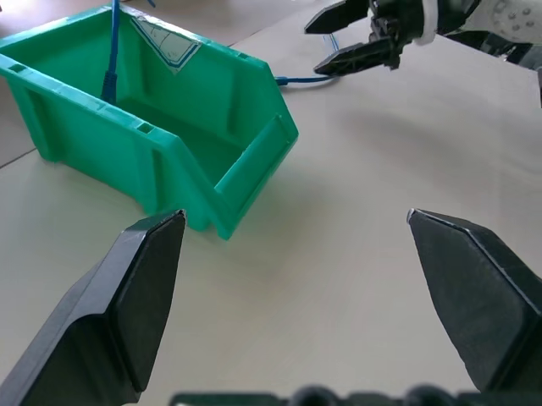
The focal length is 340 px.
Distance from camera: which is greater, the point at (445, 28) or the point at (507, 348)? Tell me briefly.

It would be the point at (445, 28).

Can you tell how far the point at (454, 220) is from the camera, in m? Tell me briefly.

Looks like 0.084 metres.

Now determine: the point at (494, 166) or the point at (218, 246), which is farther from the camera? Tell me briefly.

The point at (494, 166) is the farther one.

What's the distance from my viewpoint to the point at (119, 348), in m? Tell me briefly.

Maybe 0.062 metres.

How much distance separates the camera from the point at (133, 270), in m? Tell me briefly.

About 0.067 metres from the camera.

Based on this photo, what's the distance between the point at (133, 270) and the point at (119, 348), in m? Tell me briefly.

Roughly 0.015 metres in a straight line.

